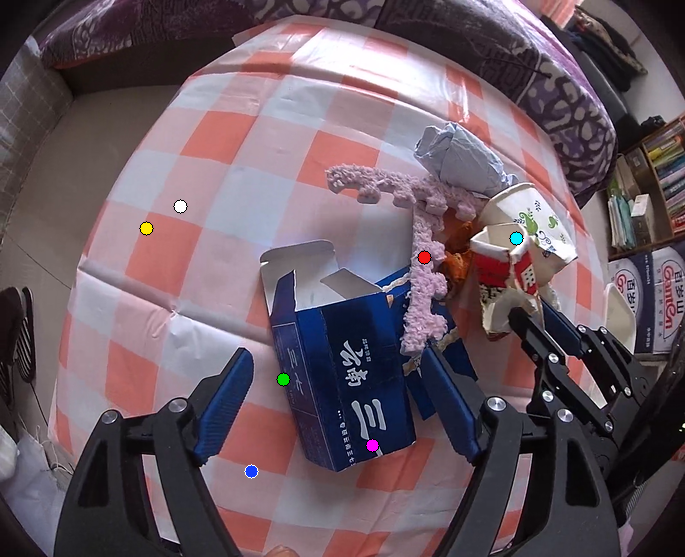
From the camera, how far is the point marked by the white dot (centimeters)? That's 17.5 cm.
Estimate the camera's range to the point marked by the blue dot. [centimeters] The depth is 15.5 cm.
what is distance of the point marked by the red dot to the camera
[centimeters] Roughly 17.2 cm.
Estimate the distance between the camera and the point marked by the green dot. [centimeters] Roughly 16.7 cm.
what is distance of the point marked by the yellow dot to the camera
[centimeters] Approximately 16.8 cm.
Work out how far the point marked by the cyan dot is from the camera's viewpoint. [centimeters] Approximately 13.9 cm.
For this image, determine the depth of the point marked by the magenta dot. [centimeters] 13.9 cm from the camera.
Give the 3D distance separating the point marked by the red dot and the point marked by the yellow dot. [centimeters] Around 21.5 cm.
